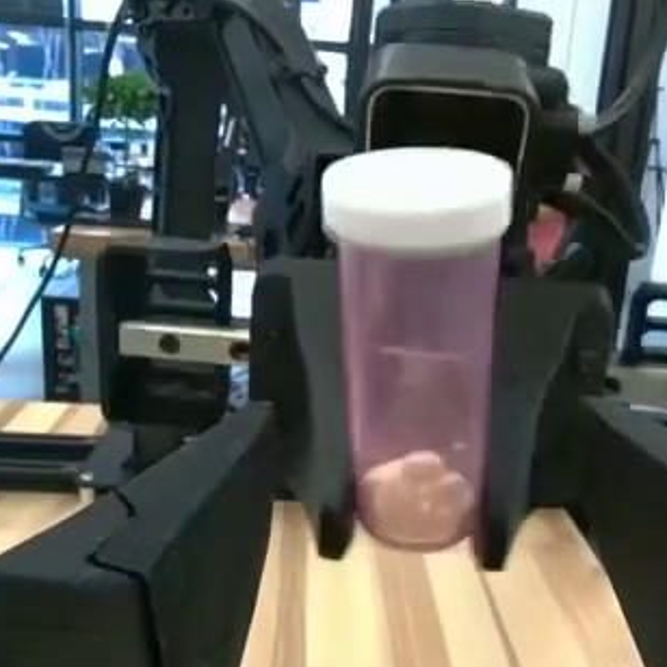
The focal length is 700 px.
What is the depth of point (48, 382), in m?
2.47
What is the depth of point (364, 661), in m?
0.44
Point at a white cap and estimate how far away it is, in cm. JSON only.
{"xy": [419, 202], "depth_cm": 9.3}
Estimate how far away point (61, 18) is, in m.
3.86
